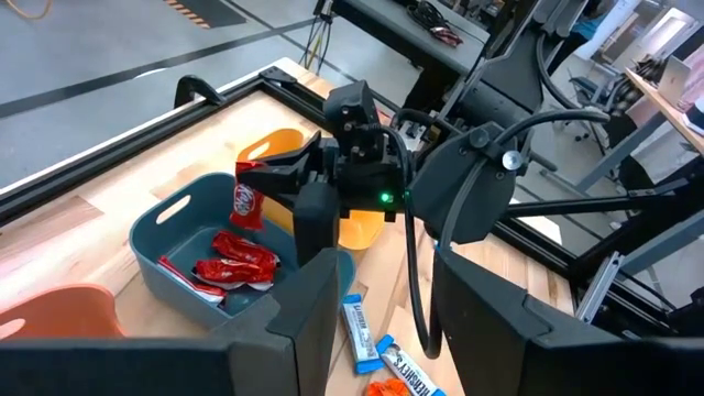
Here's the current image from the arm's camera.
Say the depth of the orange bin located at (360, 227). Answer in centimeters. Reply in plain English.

The distance from the camera to the orange bin located at (360, 227) is 54 cm.

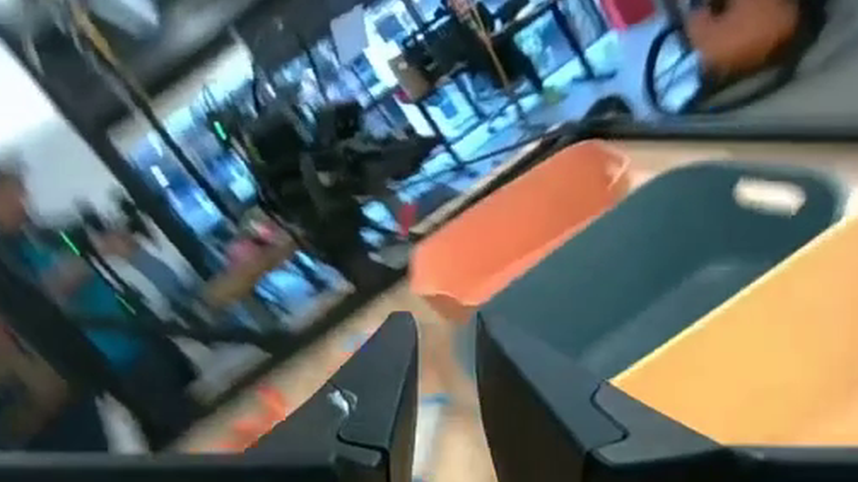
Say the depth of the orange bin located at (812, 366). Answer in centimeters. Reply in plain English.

The distance from the camera to the orange bin located at (812, 366) is 24 cm.

